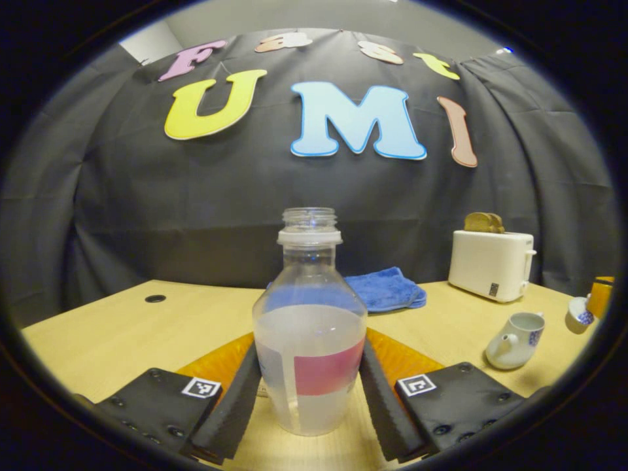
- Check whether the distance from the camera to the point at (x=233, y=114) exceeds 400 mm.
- Yes.
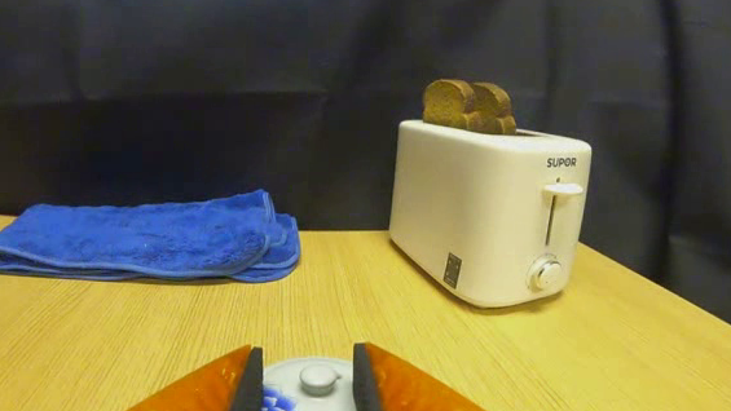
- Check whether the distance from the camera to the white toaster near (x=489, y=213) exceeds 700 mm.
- No.
